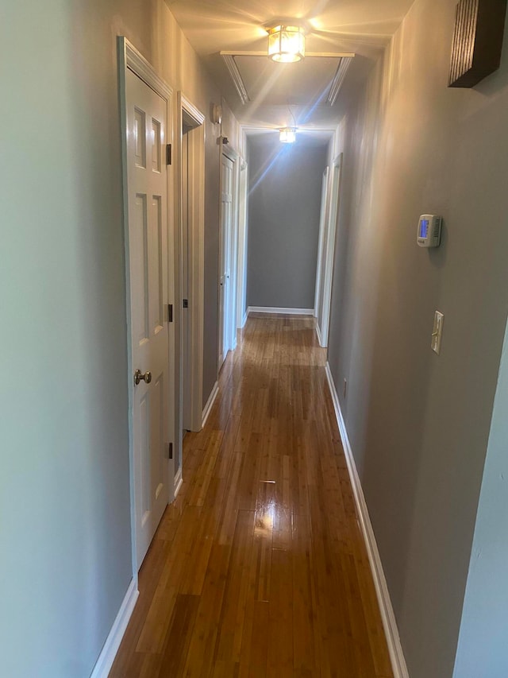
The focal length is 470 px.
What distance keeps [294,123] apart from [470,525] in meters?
4.48

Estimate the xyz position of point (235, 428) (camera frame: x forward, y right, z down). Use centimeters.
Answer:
(353, -14, 66)

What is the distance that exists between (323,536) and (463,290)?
160 centimetres

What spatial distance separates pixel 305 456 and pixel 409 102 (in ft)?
7.07

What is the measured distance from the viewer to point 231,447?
10.6ft

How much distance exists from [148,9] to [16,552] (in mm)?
1849

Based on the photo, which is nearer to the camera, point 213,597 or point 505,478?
point 505,478

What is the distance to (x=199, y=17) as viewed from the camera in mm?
2121

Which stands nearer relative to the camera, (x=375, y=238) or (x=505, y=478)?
(x=505, y=478)

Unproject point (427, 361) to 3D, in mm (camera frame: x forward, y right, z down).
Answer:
(1518, 554, 71)

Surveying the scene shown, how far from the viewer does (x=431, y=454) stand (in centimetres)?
143

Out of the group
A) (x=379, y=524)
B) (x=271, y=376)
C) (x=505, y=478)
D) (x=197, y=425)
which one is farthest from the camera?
(x=271, y=376)

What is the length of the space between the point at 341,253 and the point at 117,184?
9.50 ft

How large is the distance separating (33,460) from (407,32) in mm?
2156

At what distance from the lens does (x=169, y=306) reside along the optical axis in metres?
2.29

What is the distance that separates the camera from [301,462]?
3.08 metres

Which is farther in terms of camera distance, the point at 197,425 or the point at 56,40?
the point at 197,425

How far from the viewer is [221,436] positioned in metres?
3.37

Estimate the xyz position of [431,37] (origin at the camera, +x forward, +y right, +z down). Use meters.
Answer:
(1.65, 0.62, -1.04)

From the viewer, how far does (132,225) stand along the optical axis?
1705 mm

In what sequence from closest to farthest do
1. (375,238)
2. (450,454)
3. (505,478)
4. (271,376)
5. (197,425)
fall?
(505,478)
(450,454)
(375,238)
(197,425)
(271,376)

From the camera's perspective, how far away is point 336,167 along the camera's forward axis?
489 centimetres

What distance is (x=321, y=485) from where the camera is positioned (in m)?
2.83
